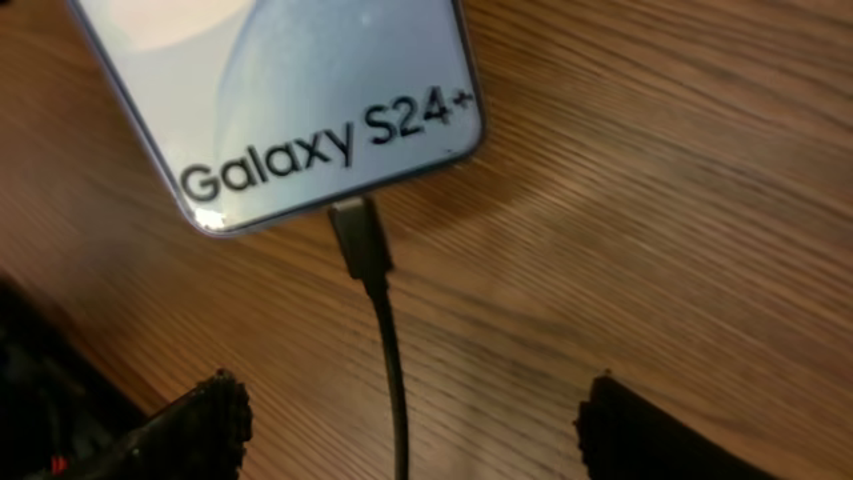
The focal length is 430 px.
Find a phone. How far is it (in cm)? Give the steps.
Pixel: (300, 100)
Endpoints: (132, 118), (483, 118)
Span in the image = 483 - 132 = 351 px
Real span ~ 7.5 cm
Depth = focal length * real span / span in the image = 430 * 7.5 / 351 = 9.2 cm
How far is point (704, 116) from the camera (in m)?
0.177
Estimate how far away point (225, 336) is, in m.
0.270
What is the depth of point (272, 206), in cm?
10.1
